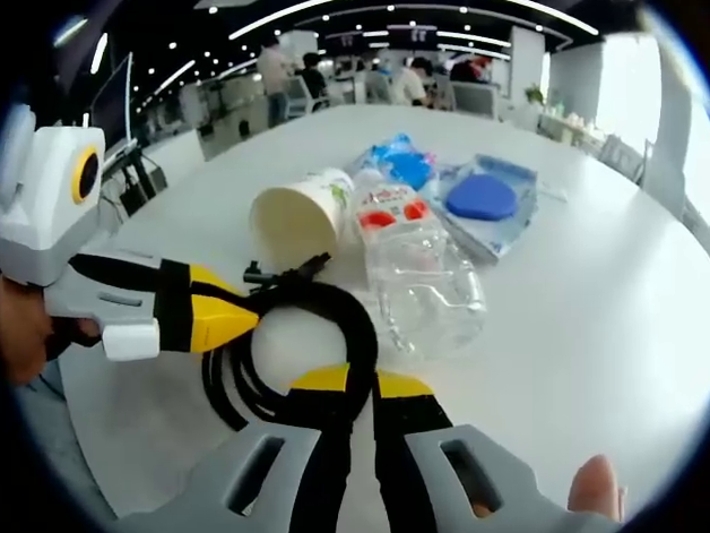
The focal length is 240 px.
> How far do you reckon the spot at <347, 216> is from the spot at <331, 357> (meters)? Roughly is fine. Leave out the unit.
0.09
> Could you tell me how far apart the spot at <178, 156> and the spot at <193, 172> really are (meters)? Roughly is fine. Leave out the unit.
1.41
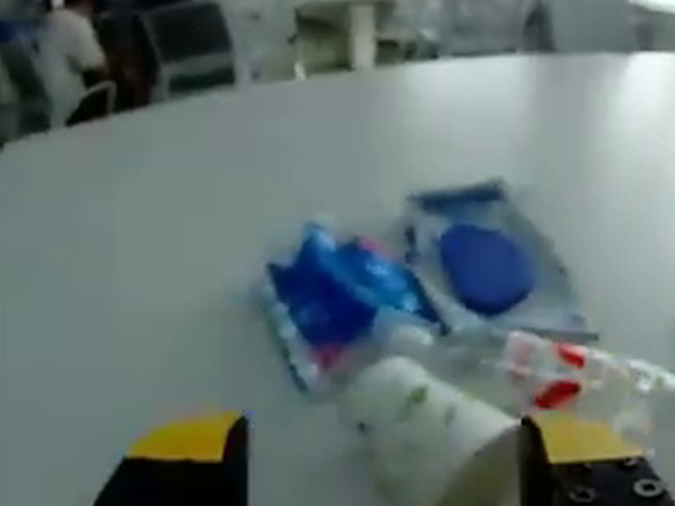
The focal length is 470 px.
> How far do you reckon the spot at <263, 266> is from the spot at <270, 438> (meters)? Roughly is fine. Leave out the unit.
0.17
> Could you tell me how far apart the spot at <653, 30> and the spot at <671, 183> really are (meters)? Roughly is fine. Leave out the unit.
2.11
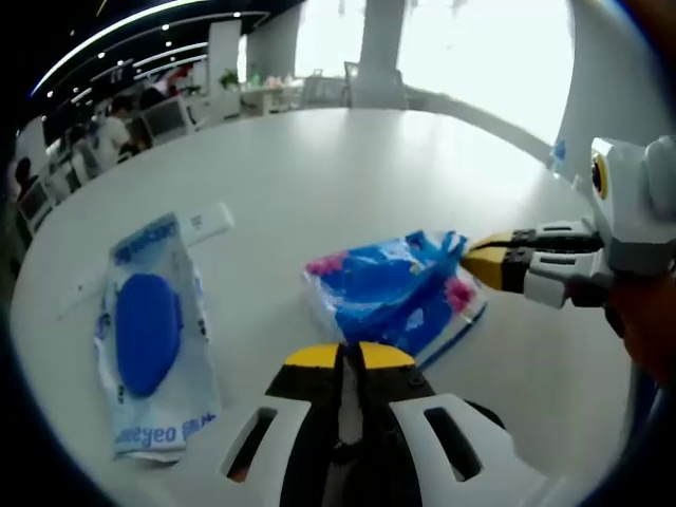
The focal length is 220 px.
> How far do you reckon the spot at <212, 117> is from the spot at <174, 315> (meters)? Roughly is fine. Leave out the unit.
2.61
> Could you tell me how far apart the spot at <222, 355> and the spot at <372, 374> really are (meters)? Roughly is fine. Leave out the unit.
0.11
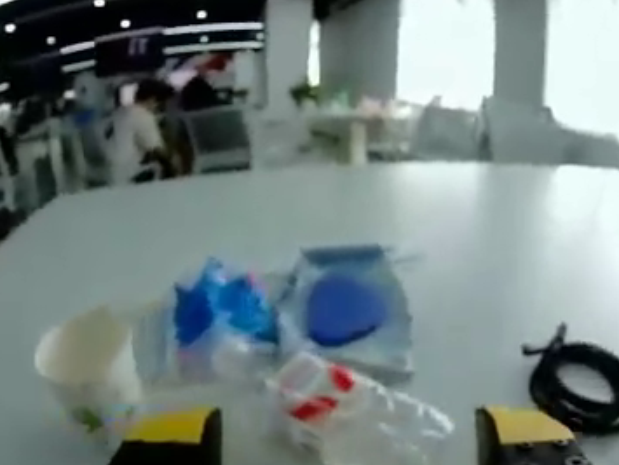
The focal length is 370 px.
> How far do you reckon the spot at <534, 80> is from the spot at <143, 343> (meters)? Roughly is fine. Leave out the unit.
2.99
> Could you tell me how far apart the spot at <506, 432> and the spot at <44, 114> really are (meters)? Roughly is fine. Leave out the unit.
3.60
